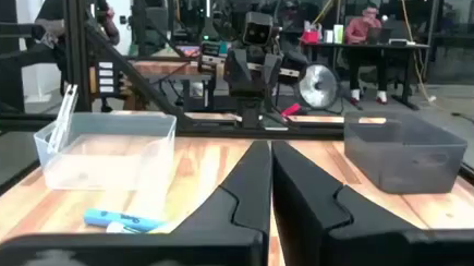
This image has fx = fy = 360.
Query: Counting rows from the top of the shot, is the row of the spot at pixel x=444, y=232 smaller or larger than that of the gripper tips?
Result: The row number is larger for the spot at pixel x=444, y=232.
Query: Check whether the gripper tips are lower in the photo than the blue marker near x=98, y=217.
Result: No.
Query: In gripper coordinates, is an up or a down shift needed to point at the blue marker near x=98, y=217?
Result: Move down.
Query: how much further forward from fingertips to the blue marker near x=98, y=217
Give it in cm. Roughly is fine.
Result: Still 26cm.
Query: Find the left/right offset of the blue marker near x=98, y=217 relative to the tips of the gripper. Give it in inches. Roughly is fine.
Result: Something like 7in to the left.
